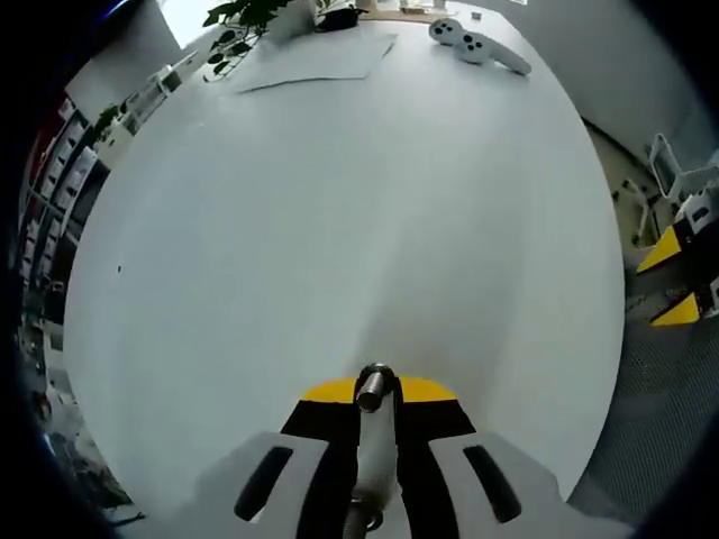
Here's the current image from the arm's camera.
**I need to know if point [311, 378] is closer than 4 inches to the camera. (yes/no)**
no

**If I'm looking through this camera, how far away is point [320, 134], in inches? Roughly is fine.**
It's about 8 inches away.

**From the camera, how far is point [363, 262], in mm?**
157 millimetres from the camera.

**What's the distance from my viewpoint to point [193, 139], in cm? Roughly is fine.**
Point [193, 139] sits about 24 centimetres away.

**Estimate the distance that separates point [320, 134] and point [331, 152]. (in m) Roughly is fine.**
They're about 0.03 metres apart.

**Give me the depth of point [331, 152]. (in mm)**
Roughly 191 millimetres.

